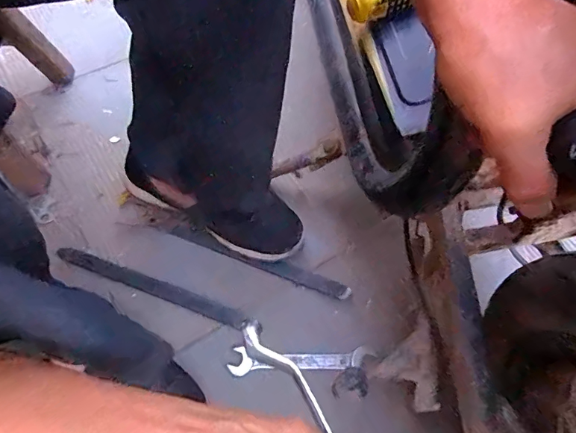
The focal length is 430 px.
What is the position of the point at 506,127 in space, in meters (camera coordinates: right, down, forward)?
(0.097, -0.039, 0.191)

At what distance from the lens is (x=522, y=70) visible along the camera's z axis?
0.188 m

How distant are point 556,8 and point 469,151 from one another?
0.384 feet

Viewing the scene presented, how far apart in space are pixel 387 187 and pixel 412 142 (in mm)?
46

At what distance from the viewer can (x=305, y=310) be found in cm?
54.8

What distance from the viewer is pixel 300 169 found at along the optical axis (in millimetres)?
621

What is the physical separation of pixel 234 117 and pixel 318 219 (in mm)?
244

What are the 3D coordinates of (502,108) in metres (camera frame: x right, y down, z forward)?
(0.094, -0.047, 0.190)

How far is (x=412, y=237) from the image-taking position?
19.17 inches

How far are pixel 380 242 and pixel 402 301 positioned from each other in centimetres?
8.5

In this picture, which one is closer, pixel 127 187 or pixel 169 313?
pixel 169 313

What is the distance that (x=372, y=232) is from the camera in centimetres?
60.2

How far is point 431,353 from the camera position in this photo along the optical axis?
0.477 m

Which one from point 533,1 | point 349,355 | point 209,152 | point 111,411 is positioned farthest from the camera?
point 349,355

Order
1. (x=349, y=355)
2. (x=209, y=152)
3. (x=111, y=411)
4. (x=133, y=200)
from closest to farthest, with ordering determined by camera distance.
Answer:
(x=111, y=411) < (x=209, y=152) < (x=349, y=355) < (x=133, y=200)

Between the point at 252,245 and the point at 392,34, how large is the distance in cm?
29.8

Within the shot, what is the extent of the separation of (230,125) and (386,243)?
0.277 m

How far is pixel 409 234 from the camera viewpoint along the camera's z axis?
1.611ft

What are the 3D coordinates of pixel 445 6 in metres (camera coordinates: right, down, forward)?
(0.073, -0.097, 0.200)

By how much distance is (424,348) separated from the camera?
48.3 centimetres

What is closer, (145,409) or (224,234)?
(145,409)

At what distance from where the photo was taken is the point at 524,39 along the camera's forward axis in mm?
188

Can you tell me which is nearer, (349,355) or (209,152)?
(209,152)
